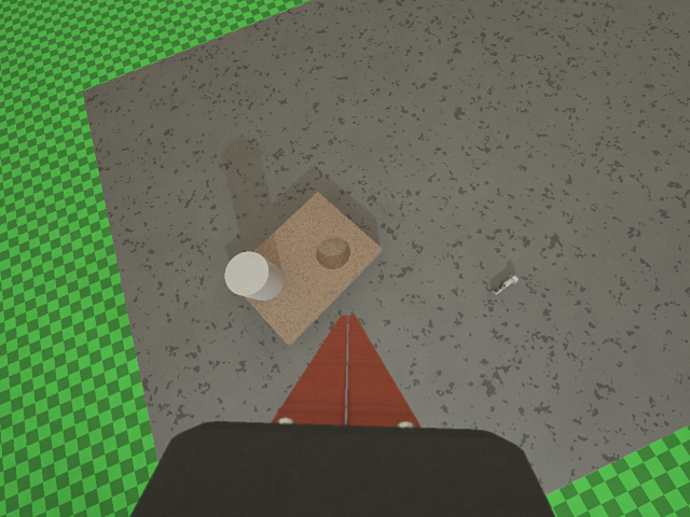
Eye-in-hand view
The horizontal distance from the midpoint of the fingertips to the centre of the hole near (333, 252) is 3 in.
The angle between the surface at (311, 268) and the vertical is 90°.
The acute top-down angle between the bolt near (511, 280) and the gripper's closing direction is 35°.
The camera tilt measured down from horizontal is 75°.
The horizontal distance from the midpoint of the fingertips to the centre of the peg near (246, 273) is 4 in.
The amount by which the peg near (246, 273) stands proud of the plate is 2 in.
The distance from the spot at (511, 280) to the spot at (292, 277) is 10 in.
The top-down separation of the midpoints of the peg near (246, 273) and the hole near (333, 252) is 3 in.
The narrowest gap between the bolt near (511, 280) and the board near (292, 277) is 5 in.
